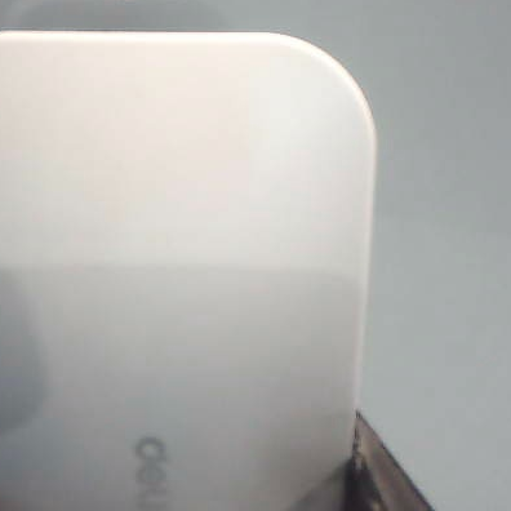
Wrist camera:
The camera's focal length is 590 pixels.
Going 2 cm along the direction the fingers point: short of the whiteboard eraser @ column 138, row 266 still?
No.
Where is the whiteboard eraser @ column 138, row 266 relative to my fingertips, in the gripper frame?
0.3 cm to the left; 2.8 cm up; 0.7 cm forward.
